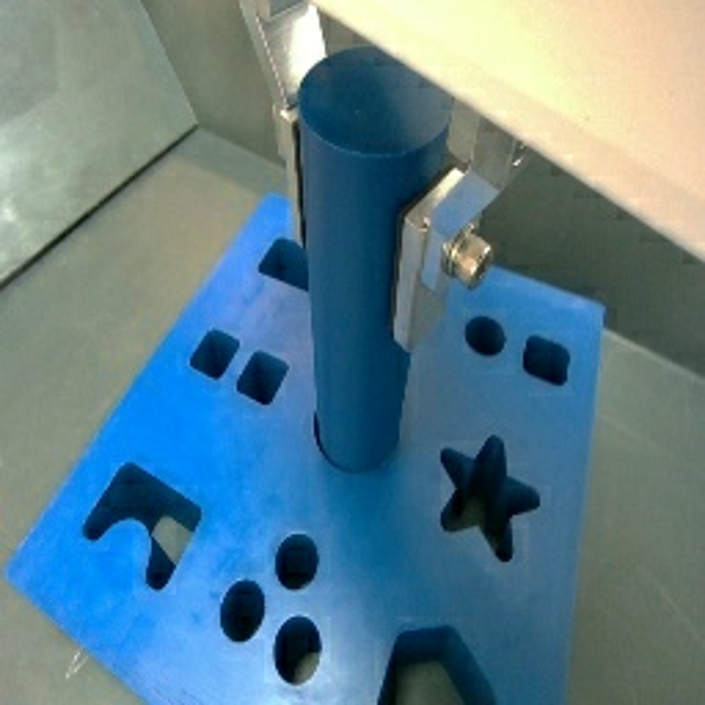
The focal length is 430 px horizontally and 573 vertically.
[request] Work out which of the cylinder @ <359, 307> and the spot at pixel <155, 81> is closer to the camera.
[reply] cylinder @ <359, 307>
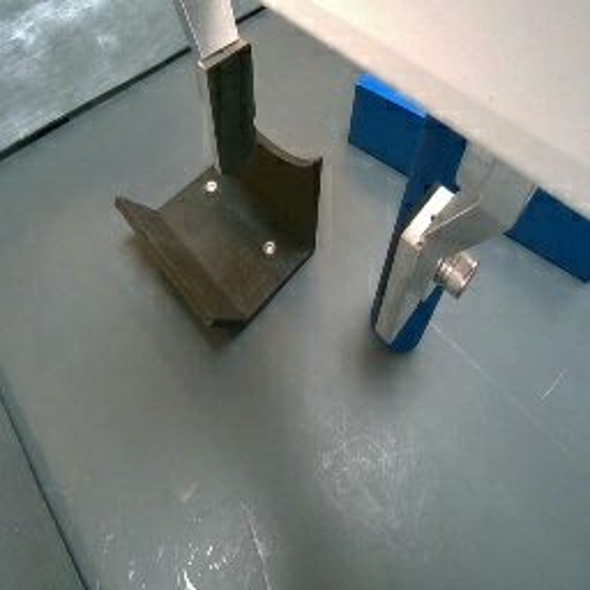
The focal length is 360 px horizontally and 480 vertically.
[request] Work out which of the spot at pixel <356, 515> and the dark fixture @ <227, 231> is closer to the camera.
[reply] spot at pixel <356, 515>
